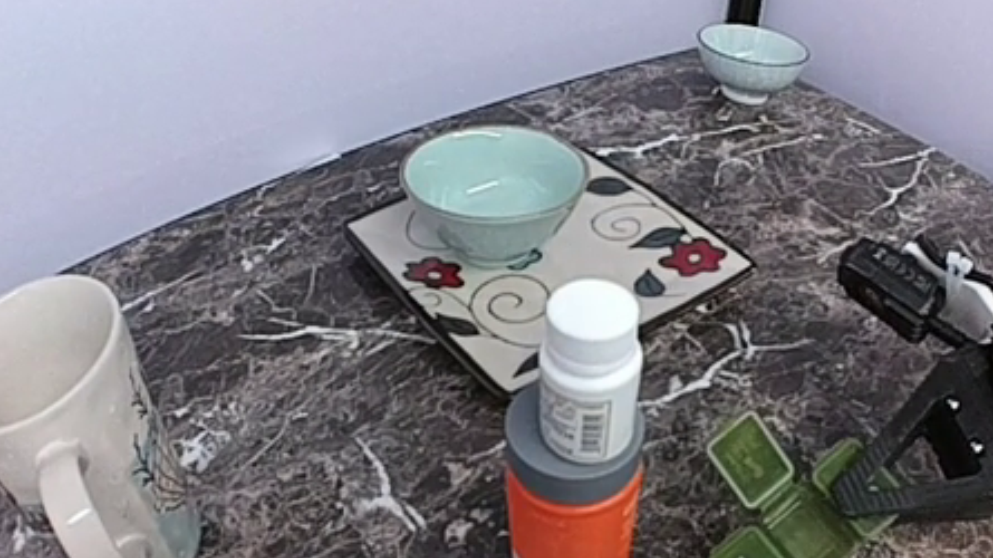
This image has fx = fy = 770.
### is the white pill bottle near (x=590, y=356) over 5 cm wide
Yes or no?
No.

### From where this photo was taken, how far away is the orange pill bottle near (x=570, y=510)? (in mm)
It's about 275 mm away.

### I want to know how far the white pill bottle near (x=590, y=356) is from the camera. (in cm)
Approximately 22.9 cm.

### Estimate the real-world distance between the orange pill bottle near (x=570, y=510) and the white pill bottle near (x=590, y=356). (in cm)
Estimated: 7.2 cm.

